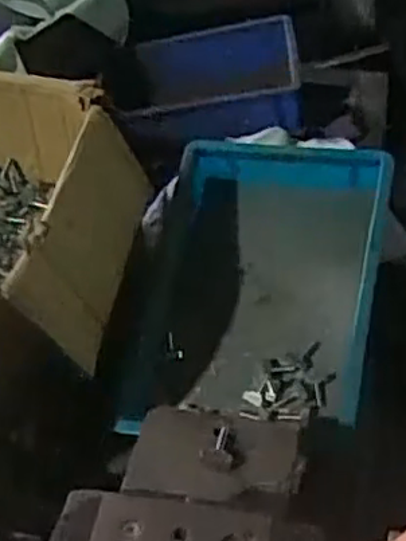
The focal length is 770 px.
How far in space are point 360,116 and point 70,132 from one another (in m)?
0.528

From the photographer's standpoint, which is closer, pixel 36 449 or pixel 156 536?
pixel 156 536

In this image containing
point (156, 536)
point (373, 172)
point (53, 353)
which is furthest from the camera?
point (373, 172)

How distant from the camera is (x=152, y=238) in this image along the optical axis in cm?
97.1

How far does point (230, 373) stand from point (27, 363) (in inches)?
8.85

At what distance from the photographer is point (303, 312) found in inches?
34.54

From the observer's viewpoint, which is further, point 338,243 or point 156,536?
point 338,243

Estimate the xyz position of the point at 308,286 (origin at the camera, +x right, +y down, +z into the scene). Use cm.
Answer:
(12.4, 1.9, 89.5)

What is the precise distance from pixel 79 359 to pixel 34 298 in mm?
88

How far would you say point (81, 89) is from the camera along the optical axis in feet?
2.847

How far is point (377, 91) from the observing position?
49.30 inches

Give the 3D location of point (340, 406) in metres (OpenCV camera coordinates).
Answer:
(0.145, 0.142, 0.794)

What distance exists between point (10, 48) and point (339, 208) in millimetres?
491

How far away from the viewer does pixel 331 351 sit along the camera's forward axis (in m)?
0.837

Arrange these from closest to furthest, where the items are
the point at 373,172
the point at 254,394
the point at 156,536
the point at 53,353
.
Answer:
1. the point at 156,536
2. the point at 53,353
3. the point at 254,394
4. the point at 373,172

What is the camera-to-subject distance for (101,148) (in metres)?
0.894

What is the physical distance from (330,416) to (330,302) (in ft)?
0.476

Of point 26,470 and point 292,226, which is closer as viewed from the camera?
point 26,470

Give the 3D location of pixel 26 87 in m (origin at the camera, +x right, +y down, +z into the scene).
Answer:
(-0.196, -0.204, 0.882)

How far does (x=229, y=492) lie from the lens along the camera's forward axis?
58.9 cm

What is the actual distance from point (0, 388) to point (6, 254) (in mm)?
207

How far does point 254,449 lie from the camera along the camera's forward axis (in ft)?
2.005

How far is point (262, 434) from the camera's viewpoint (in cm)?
62.5
